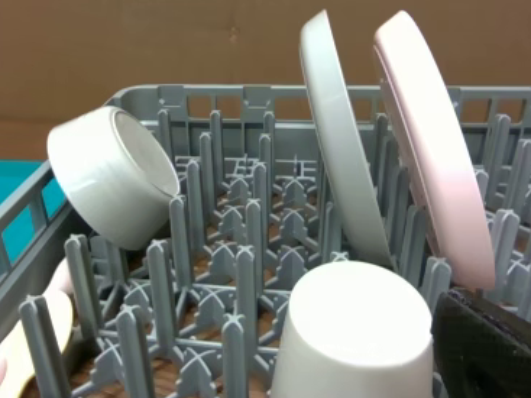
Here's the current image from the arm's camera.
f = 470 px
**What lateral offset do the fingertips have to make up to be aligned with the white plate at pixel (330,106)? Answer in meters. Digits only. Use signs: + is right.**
0.064

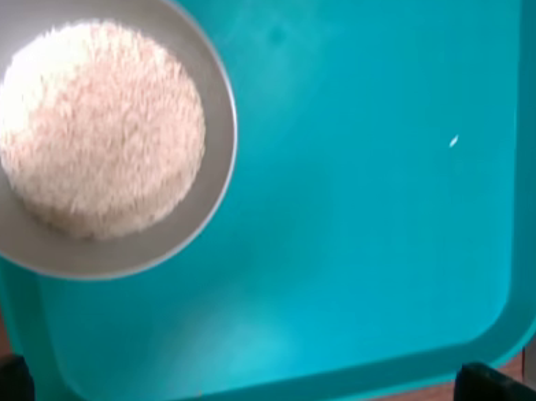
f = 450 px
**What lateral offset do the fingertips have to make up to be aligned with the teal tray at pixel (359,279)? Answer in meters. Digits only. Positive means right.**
0.067

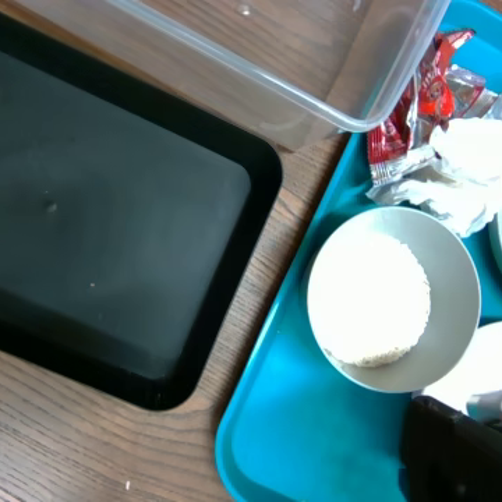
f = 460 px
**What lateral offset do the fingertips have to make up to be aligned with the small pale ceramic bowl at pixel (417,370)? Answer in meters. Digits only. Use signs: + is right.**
0.157

